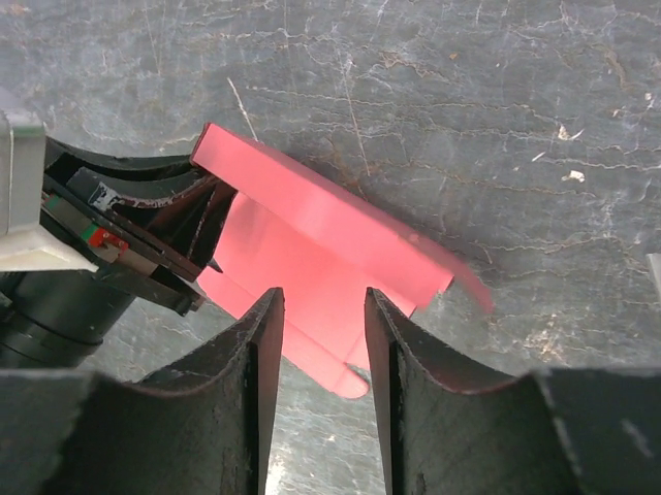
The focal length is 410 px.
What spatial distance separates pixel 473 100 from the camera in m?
0.246

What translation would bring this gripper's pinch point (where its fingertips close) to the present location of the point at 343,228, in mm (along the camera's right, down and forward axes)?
(9, -27, 41)

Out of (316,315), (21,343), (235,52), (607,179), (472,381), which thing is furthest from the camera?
(235,52)

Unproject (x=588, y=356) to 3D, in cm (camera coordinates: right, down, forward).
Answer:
(14.6, 6.1, 22.5)

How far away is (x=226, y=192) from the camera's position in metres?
0.243

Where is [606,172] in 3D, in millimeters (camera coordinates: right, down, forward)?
(153, -41, 219)

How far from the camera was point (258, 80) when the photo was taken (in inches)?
12.06

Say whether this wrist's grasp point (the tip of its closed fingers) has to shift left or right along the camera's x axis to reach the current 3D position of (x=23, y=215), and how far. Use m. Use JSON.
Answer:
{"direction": "left", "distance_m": 0.095}

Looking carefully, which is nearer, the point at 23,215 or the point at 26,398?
the point at 26,398

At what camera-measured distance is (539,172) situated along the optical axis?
9.15 inches

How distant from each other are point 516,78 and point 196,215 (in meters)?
0.203

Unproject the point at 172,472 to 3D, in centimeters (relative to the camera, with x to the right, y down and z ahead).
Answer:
(-2.0, 3.0, 5.3)

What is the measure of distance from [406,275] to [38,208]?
0.141 meters

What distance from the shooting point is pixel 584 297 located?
0.225m

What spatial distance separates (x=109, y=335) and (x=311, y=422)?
216 millimetres

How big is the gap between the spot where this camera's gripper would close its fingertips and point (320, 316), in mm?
139

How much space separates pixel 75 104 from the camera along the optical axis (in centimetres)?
39.1

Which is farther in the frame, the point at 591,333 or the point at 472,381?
the point at 591,333

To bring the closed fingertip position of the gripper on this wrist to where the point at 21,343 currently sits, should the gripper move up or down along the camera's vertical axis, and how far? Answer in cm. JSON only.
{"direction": "down", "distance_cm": 2.3}

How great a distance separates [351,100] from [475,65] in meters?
0.081

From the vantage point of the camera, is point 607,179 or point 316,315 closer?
point 607,179

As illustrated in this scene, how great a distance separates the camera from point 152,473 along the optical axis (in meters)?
0.047

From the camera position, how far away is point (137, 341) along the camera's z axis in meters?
0.364

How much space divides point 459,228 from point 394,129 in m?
0.078

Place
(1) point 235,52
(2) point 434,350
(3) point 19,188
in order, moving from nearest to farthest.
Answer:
(2) point 434,350, (3) point 19,188, (1) point 235,52

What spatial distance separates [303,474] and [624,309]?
0.240 metres

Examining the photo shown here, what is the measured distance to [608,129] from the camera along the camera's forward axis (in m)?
0.218
